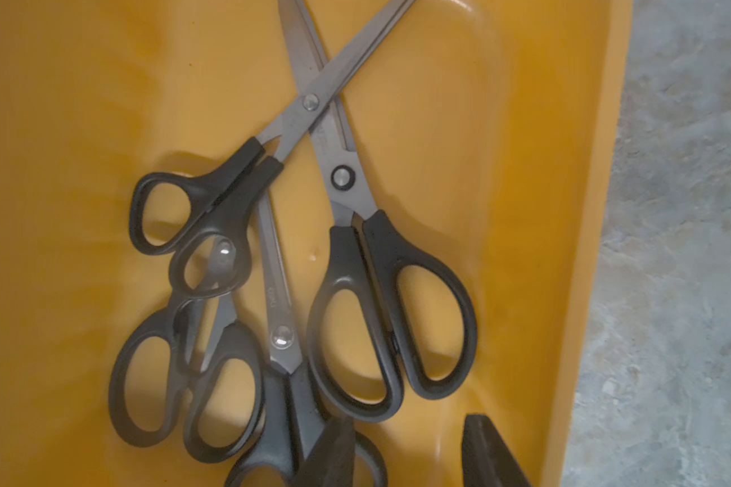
Estimate the gripper-frame move that brings the fingertips to the slim black-handled steel scissors at 377,244. I need it in centimeters. Number only. Use signs: + is right and down and forward.
[-1.4, -0.8, 7.2]
